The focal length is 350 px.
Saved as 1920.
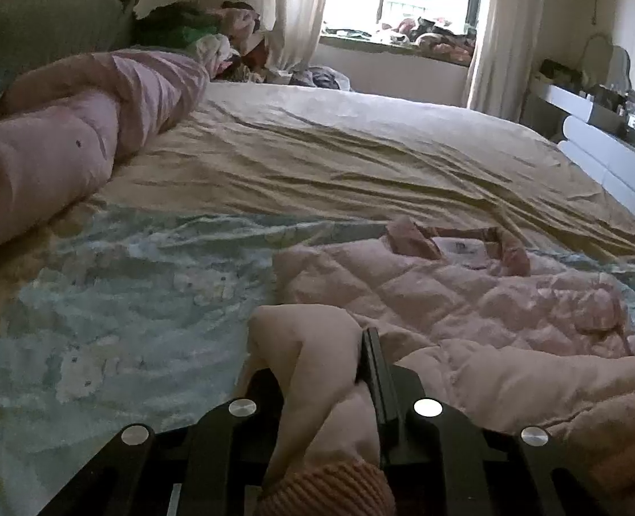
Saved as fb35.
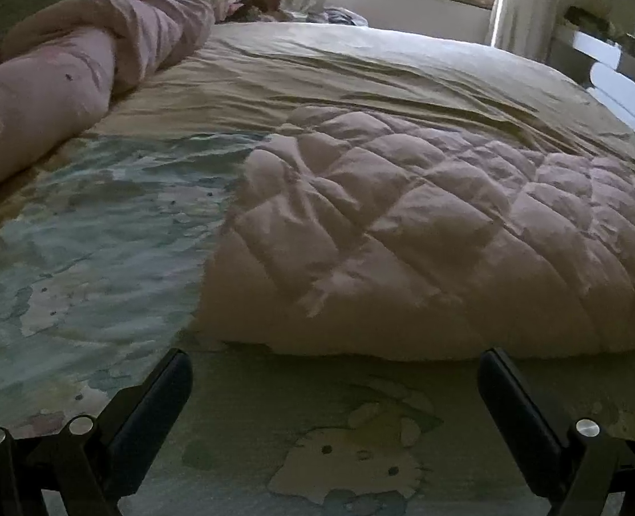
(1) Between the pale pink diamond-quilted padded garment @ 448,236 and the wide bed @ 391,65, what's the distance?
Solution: 76.9 cm
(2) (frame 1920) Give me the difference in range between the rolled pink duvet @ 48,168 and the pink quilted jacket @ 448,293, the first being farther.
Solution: 11.4 cm
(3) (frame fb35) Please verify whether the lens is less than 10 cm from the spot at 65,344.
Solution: no
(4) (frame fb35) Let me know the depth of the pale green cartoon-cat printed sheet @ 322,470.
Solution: 19.4 cm
